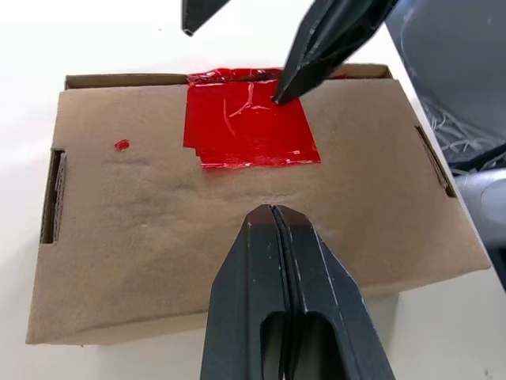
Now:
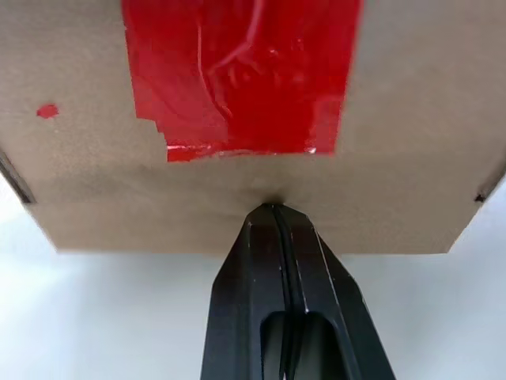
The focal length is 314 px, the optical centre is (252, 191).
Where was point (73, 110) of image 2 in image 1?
moved
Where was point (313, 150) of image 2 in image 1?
moved
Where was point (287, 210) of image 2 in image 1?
on the gripper
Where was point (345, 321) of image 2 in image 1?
on the gripper
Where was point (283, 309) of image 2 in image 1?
on the gripper
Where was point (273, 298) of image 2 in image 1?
on the gripper
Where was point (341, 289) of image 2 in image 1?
on the gripper
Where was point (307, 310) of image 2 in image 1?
on the gripper
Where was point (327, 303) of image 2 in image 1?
on the gripper
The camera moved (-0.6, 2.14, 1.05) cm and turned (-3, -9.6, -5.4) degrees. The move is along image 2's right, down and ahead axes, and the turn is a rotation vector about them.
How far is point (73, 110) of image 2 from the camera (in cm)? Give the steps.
In image 1: it moved, so can't triangulate
Estimated depth ≈ 7.0 cm
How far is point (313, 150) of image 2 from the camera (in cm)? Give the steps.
In image 1: it moved, so can't triangulate
Estimated depth ≈ 7.5 cm
